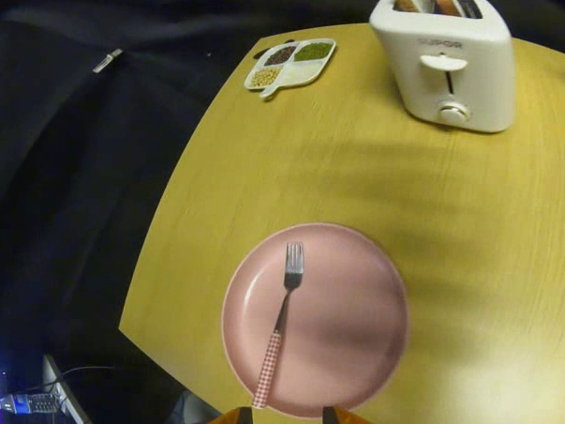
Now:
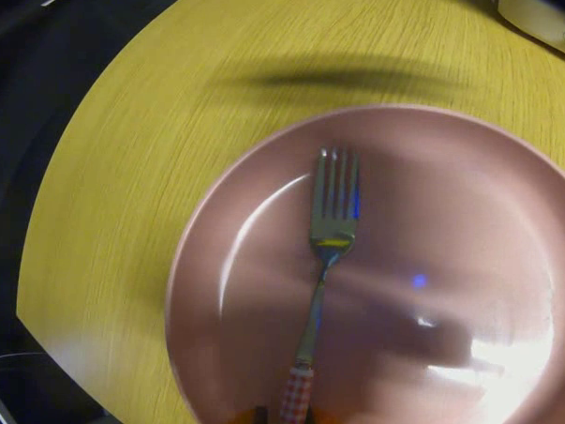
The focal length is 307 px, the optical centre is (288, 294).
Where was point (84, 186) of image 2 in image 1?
[173, 255]
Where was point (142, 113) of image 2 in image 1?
[204, 216]
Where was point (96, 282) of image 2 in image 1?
[182, 308]
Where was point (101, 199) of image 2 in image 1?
[185, 264]
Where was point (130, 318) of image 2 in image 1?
[201, 325]
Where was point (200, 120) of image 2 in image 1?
[235, 226]
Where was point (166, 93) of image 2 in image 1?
[216, 204]
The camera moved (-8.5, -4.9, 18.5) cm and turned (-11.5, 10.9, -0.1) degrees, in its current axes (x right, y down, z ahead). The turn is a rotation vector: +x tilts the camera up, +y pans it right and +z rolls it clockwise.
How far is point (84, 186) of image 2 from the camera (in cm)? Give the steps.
Same point in image 1: (173, 255)
Lens distortion: too large to triangulate
Depth by eye ≈ 21.4 cm
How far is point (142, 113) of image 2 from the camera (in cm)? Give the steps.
Same point in image 1: (204, 216)
Lens distortion: too large to triangulate
Depth by eye ≈ 18.9 cm
